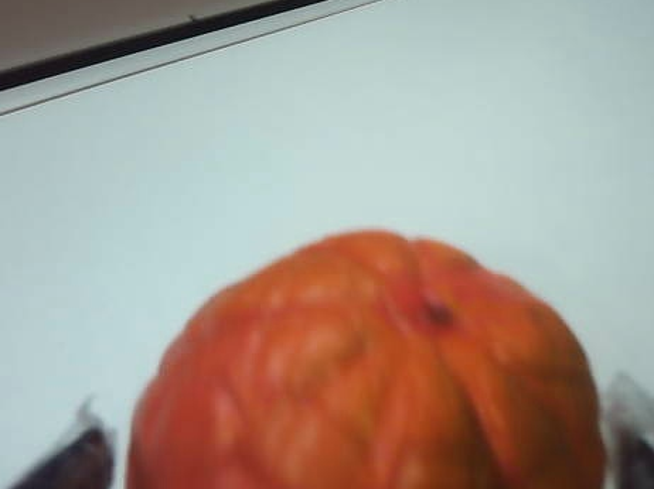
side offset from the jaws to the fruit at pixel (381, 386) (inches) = right 0.2
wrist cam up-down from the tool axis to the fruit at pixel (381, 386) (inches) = up 0.9
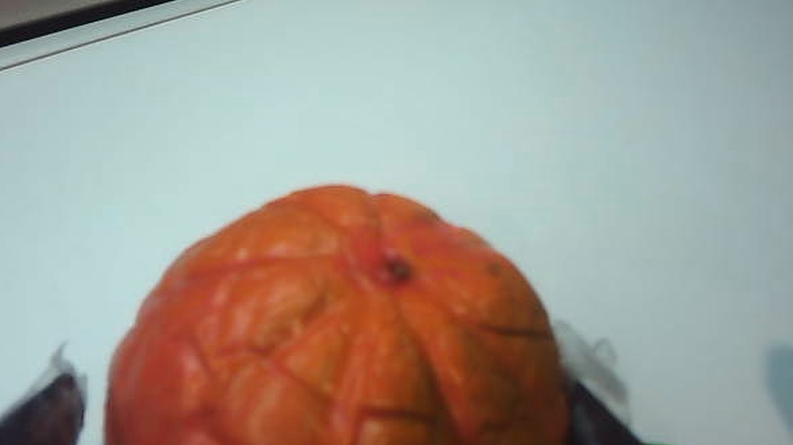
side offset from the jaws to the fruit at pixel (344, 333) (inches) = right 0.2
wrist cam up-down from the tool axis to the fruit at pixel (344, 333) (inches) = up 0.9
